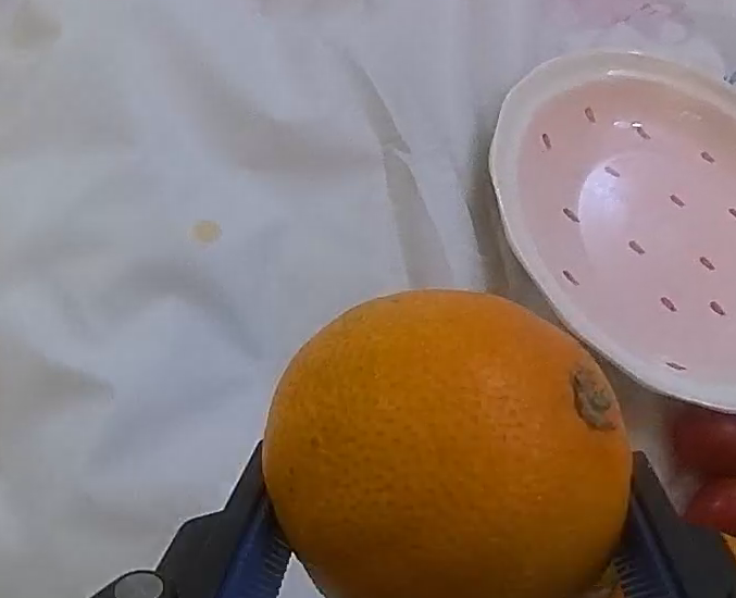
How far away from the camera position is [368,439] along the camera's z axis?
3.44 inches

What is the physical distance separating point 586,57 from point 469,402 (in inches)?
10.99

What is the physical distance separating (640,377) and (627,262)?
0.244 ft

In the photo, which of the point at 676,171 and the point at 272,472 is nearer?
the point at 272,472

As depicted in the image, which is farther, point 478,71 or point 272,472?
point 478,71

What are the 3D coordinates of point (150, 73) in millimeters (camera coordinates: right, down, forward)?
(-98, -98, 274)

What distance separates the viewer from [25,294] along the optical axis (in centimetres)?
23.2

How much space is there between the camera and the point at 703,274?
0.290 metres

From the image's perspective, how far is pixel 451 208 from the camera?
0.270 meters

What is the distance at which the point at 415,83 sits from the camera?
0.977 ft

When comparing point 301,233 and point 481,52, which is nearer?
point 301,233

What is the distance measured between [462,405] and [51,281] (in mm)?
200

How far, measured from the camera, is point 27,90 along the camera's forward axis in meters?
0.272

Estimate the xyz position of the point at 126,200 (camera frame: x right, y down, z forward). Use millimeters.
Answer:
(-96, -38, 250)

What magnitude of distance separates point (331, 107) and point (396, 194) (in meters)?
0.051

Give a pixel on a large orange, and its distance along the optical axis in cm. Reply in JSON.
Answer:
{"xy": [447, 465], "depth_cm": 8.4}

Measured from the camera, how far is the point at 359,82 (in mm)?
294

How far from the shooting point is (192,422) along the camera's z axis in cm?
22.2
